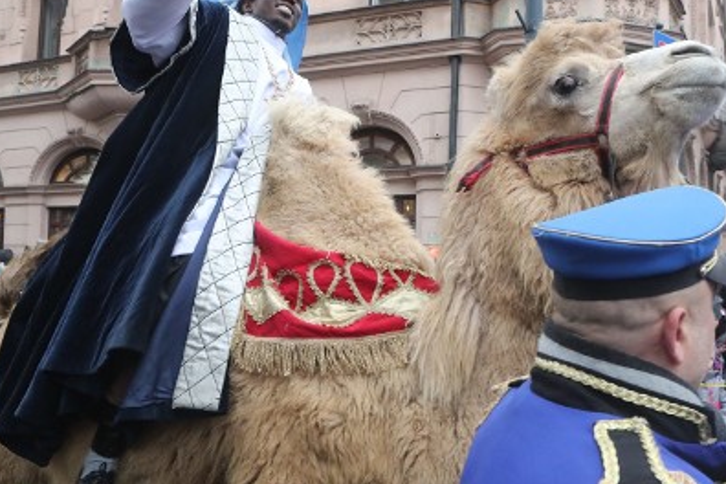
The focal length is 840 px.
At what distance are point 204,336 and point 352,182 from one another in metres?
0.66

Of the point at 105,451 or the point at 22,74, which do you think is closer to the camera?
the point at 105,451

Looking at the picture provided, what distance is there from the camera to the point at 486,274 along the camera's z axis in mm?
2165

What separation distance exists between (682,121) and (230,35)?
1413mm

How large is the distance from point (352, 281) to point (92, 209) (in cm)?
98

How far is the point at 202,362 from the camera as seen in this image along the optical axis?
7.61 feet

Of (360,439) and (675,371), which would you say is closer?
(675,371)

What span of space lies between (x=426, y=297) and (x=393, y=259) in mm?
166

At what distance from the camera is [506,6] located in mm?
13566

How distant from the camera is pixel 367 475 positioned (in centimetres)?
218

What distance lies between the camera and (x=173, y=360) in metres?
2.31

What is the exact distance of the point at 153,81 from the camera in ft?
8.74

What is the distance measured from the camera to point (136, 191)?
2.59m

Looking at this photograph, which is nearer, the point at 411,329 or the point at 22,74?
the point at 411,329

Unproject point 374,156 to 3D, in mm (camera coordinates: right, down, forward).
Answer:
(219, -1530, 14925)

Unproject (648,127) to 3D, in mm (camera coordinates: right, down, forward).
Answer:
(716, -287, 2046)

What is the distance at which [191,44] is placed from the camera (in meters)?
2.58

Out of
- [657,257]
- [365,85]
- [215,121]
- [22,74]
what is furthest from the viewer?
[22,74]

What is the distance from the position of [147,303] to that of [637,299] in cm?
152

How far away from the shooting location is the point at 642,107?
2045 millimetres

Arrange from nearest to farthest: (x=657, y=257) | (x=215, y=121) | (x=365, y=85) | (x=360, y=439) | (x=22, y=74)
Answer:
1. (x=657, y=257)
2. (x=360, y=439)
3. (x=215, y=121)
4. (x=365, y=85)
5. (x=22, y=74)

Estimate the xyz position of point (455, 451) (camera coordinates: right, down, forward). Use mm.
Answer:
(229, 516, 2073)

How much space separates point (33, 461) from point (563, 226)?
206 cm
